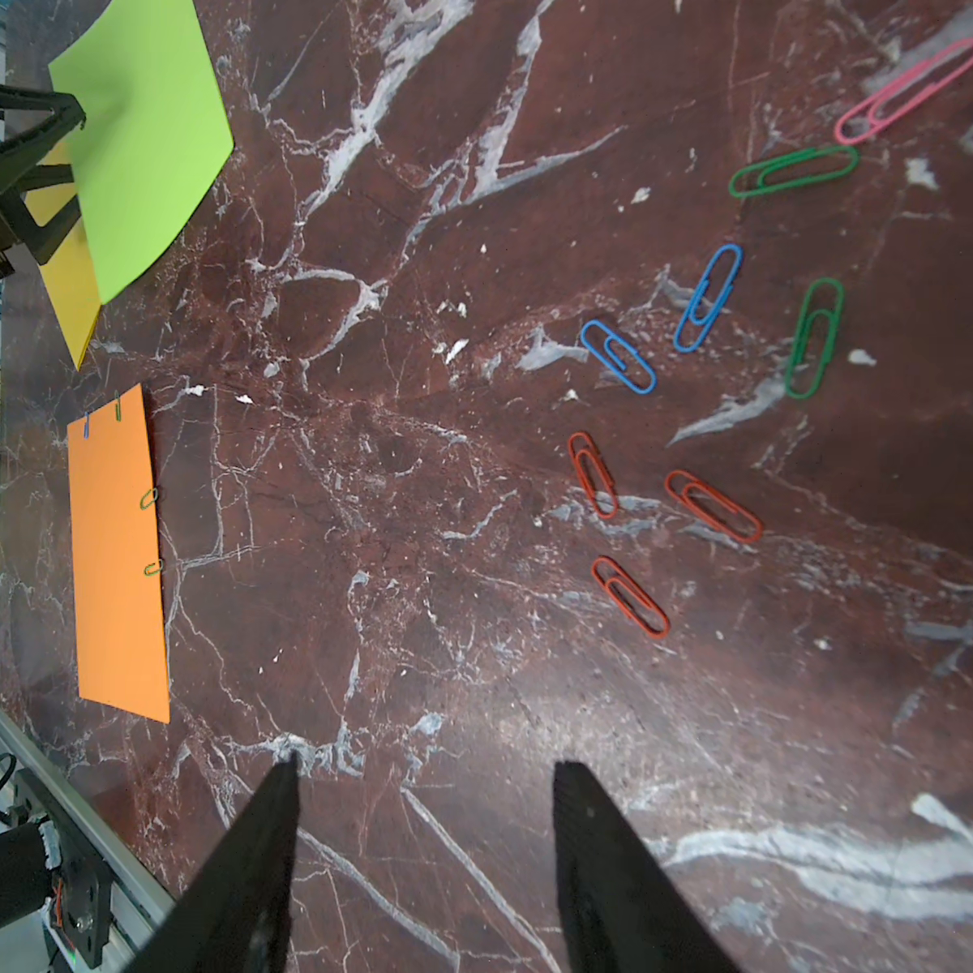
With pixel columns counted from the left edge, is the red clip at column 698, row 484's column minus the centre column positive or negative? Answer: Positive.
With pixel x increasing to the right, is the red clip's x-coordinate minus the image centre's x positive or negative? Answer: Positive.
